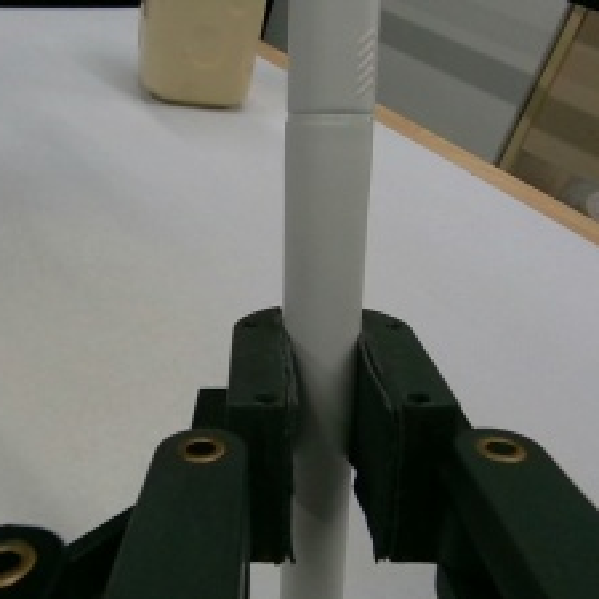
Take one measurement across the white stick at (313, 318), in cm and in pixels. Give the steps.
Real size ≈ 1.1 cm
Edge pixels: (286, 318), (361, 320)
Size in the image = sqrt((361 - 286)^2 + (320 - 318)^2) = 75 px
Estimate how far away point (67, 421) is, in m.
0.20
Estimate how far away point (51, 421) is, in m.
0.20
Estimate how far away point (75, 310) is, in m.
0.25
